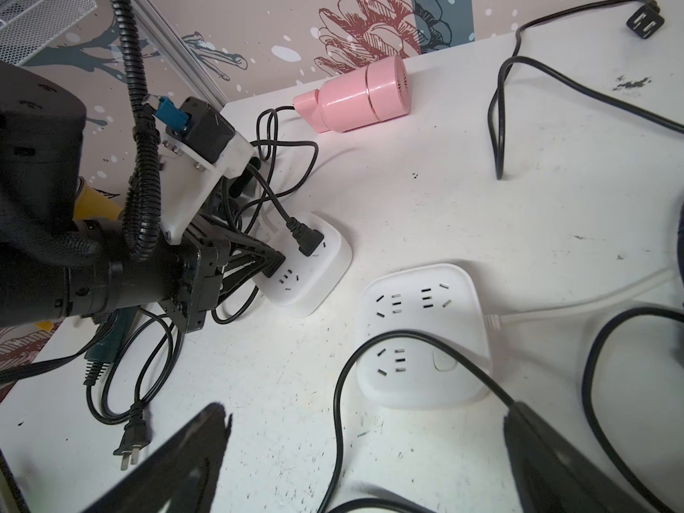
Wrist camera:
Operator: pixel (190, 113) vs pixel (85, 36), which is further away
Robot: Pixel (85, 36).
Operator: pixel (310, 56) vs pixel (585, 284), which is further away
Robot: Pixel (310, 56).
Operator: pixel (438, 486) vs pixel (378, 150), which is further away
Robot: Pixel (378, 150).
